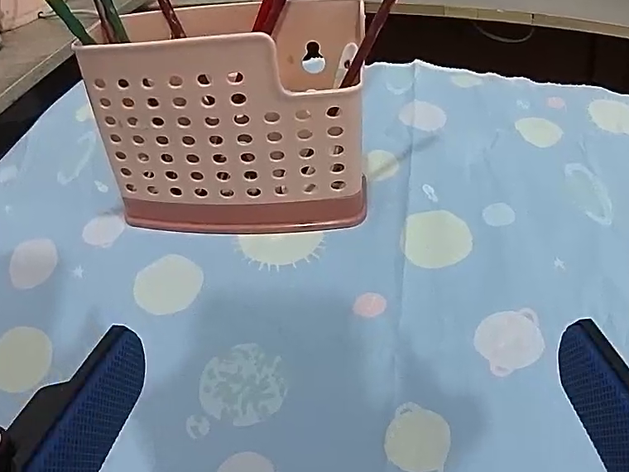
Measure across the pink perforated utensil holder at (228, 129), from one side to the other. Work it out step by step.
Actual size ≈ 15.9 cm
Edge pixels: (218, 4), (229, 232)
Size in pixels = sqrt((229 - 218)^2 + (232 - 4)^2) = 228 px
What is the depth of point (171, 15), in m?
0.322
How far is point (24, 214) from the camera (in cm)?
37.5
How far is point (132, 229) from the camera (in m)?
0.361
